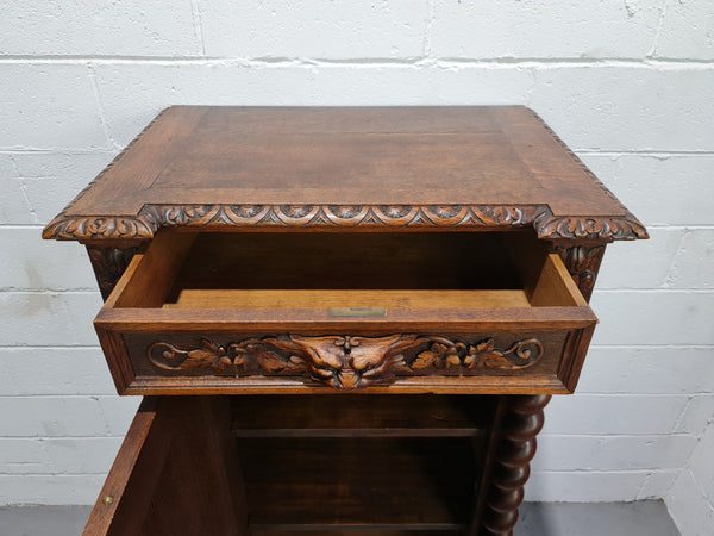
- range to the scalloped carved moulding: 777 millimetres
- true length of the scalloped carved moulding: 706 millimetres
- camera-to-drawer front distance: 749 millimetres
